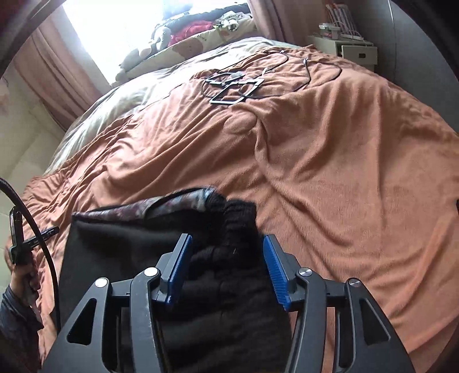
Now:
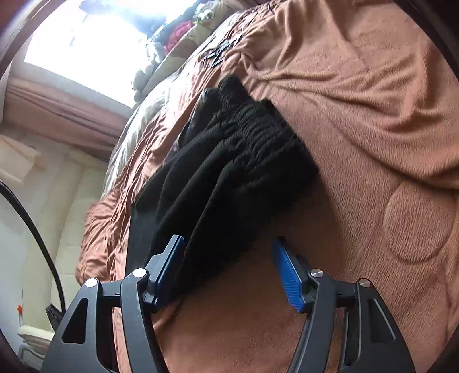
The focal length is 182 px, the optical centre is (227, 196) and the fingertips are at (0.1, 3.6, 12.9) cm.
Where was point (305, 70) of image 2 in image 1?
[323, 210]
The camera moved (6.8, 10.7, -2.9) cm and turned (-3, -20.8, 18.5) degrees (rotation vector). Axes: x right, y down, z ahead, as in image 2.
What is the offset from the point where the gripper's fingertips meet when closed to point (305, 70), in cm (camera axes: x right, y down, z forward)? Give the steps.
Same point in image 1: (323, 210)
Lens distortion: too large to triangulate
Depth ≈ 16.2 cm
Right of the camera ≈ 9.2 cm
Down from the camera ≈ -15.1 cm
Offset = (right, down, depth) - fingertips = (9.2, -15.1, 16.2) - (0.1, 3.6, 12.9) = (9.1, -18.7, 3.3) cm
Would closing now pinch that exact spot? no
